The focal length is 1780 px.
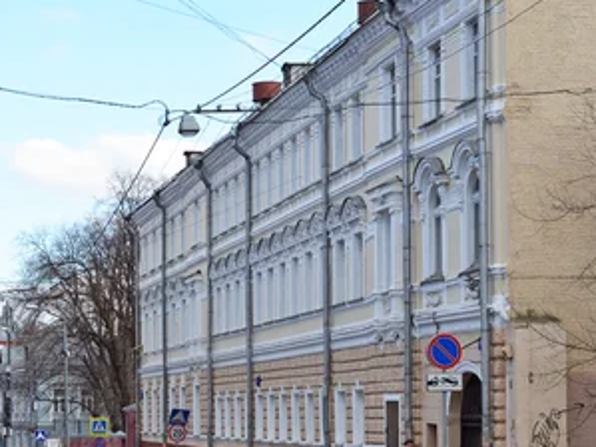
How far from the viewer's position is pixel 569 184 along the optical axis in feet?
111

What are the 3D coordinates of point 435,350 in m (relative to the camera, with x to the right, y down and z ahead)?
(2.27, 2.09, 29.35)

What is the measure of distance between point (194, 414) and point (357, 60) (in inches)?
985

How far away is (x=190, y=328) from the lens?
6681 cm

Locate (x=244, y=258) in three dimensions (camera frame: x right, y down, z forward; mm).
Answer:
(-1722, 1117, 57107)

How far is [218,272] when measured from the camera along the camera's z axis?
202ft

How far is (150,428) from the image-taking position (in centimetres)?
7494

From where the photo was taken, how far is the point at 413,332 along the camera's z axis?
127 feet

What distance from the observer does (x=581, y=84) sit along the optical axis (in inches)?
1342

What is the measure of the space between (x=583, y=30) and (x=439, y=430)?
8.83m

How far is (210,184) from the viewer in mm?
62165

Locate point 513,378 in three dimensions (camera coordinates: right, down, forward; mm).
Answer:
(4027, 2889, 33286)

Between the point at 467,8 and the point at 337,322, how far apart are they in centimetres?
1255

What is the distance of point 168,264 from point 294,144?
22097mm

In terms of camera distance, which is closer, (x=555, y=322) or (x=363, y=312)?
(x=555, y=322)

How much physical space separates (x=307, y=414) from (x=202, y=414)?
1588 centimetres

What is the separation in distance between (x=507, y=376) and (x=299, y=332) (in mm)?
16691

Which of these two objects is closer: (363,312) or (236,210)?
(363,312)

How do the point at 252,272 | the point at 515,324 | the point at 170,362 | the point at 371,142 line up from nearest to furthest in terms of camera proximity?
the point at 515,324 < the point at 371,142 < the point at 252,272 < the point at 170,362

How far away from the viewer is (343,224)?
44.9 meters

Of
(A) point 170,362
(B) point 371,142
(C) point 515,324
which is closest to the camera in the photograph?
(C) point 515,324

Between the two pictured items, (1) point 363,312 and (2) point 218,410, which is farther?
(2) point 218,410

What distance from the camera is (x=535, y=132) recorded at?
33858 millimetres
